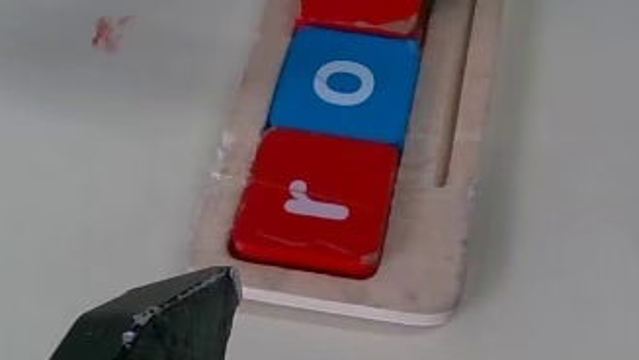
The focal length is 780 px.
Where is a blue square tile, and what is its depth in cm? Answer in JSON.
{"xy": [346, 83], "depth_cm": 18.1}
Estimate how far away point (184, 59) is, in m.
0.188
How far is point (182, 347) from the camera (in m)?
0.082
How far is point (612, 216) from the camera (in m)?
0.179
